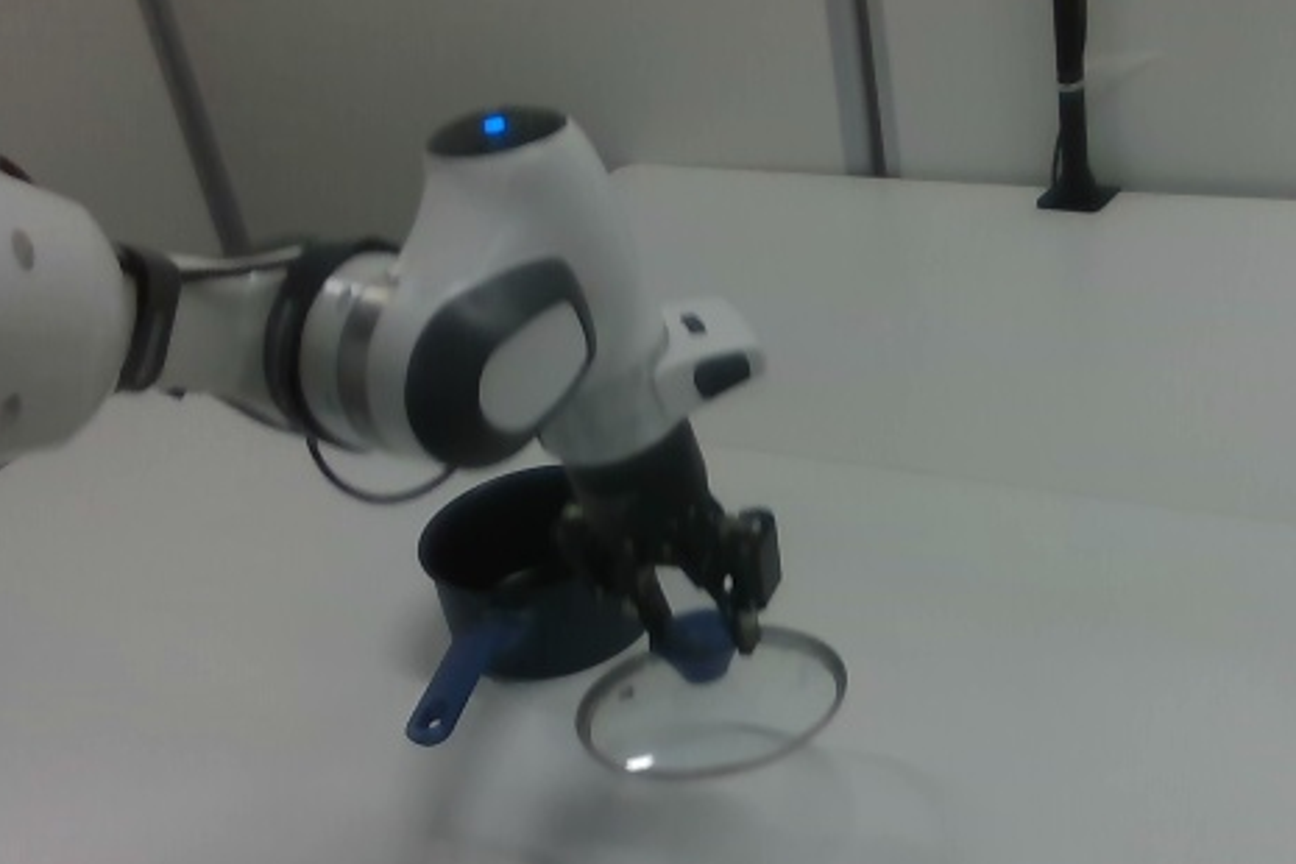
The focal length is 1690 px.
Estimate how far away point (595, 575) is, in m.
1.024
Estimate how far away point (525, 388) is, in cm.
79.8
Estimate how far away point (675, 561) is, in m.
0.977
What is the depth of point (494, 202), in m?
0.793
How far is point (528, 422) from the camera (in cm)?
80.3
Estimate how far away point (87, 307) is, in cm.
61.1
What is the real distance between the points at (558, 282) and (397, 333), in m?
0.082
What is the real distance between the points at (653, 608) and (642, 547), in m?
0.061
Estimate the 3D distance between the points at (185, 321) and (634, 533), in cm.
28.5
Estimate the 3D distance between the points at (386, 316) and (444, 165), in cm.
8.0
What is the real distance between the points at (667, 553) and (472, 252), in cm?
24.3
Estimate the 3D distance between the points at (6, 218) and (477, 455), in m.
0.254
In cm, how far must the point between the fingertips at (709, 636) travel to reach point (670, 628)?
2.7
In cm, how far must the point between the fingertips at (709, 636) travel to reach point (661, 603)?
3.6
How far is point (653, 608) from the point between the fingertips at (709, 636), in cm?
3.9
